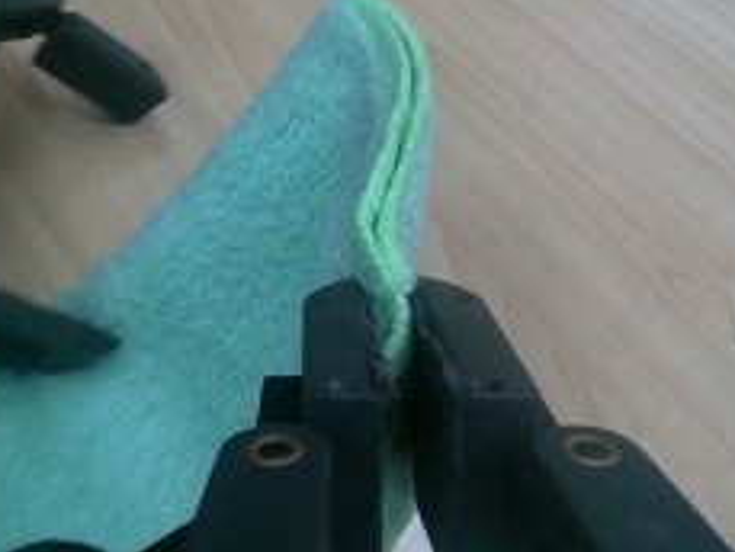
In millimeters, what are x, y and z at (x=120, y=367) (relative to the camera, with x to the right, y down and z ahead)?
(-71, 26, 197)

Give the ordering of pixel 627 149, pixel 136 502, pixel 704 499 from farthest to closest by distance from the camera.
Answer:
pixel 627 149, pixel 704 499, pixel 136 502

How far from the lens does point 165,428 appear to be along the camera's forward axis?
190 mm

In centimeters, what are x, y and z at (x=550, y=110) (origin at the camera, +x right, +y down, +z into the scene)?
(6.9, -6.2, 26.9)

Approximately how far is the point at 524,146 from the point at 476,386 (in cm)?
20.0

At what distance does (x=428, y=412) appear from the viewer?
0.282 feet

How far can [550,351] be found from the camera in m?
0.219

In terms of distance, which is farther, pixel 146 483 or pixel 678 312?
pixel 678 312

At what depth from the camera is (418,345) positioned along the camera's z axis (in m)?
0.091

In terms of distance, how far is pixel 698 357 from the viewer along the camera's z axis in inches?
8.79

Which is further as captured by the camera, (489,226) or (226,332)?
(489,226)

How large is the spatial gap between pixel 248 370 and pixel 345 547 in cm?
12.5

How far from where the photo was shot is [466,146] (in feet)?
0.844

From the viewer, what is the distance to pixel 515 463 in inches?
2.88

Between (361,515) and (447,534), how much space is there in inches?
0.41

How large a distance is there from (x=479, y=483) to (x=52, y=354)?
144mm

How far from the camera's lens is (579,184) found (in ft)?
0.830

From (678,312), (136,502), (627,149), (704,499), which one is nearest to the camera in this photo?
(136,502)

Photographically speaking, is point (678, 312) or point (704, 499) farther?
point (678, 312)

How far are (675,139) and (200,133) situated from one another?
17.6 cm

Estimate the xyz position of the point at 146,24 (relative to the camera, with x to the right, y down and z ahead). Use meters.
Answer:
(-0.088, -0.099, 0.273)

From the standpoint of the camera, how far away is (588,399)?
212 mm

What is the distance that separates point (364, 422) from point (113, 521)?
0.133 meters
